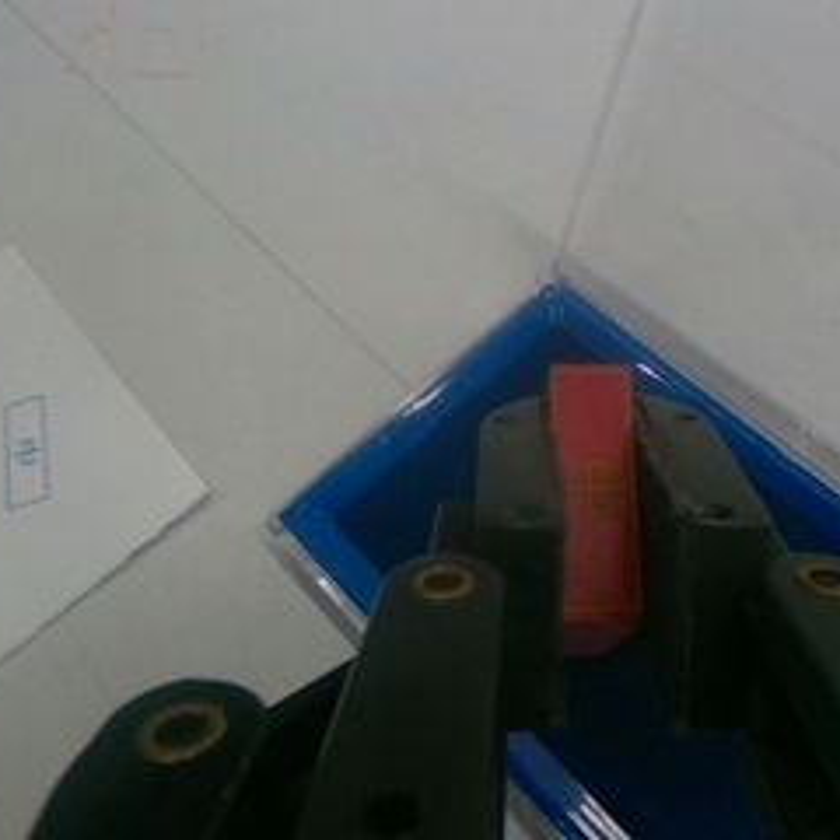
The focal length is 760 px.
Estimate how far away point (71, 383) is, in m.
0.19
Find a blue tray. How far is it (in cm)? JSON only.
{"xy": [393, 463], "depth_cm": 16.0}
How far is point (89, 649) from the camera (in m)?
0.16
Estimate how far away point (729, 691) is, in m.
0.08
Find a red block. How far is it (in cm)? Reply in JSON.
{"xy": [596, 502], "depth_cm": 9.5}
